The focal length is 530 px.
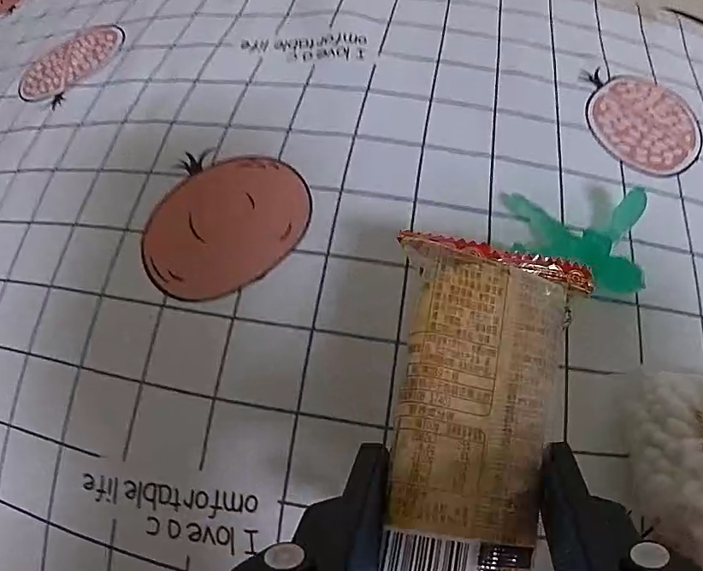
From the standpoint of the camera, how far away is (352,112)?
222 mm

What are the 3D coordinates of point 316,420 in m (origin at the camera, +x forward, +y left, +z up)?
(0.163, 0.012, -0.042)

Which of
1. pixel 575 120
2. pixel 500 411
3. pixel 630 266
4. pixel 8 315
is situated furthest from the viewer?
pixel 575 120

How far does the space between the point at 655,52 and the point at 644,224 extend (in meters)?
0.132

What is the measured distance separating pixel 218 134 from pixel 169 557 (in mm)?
168

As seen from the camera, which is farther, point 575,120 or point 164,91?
point 164,91

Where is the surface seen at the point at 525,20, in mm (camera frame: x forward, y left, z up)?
(252, -88, 149)

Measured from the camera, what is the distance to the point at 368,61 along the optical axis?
237 millimetres

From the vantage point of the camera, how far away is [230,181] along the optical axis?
20.9 cm

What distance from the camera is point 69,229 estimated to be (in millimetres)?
205

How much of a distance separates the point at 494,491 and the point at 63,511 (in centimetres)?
14.8

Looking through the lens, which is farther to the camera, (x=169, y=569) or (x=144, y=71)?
(x=144, y=71)

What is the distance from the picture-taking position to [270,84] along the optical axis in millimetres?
234

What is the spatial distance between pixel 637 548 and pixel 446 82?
0.211 meters

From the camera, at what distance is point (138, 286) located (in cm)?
19.0

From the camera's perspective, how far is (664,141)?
0.210 metres

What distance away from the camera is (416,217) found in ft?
0.640

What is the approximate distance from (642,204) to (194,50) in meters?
0.229

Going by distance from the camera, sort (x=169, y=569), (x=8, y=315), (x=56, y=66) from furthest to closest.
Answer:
1. (x=56, y=66)
2. (x=8, y=315)
3. (x=169, y=569)

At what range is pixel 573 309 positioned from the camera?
0.175 metres

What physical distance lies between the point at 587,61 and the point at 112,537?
29.6 cm

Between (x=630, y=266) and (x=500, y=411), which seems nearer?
(x=500, y=411)

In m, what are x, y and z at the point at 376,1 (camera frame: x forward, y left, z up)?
(0.262, -0.007, 0.157)
